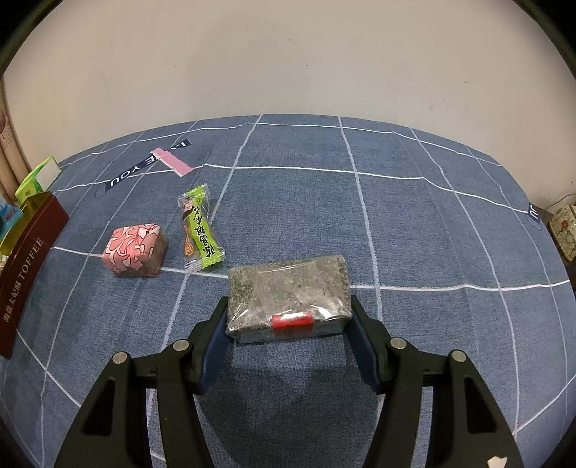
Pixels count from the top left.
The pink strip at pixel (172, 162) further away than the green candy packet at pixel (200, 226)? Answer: Yep.
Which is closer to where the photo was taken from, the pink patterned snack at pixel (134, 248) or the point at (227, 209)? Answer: Weighing the pink patterned snack at pixel (134, 248) against the point at (227, 209) for camera distance, the nearer is the pink patterned snack at pixel (134, 248).
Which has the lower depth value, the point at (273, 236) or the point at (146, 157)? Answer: Weighing the point at (273, 236) against the point at (146, 157) for camera distance, the nearer is the point at (273, 236).
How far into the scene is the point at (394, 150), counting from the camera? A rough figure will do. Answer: From the lens, the point at (394, 150) is about 242 millimeters away.
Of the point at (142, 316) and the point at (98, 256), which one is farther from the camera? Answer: Between the point at (142, 316) and the point at (98, 256), the one that lies farther from the camera is the point at (98, 256).
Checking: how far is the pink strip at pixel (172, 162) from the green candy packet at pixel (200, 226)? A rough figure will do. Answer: The actual distance between the pink strip at pixel (172, 162) and the green candy packet at pixel (200, 226) is close to 151 millimeters.
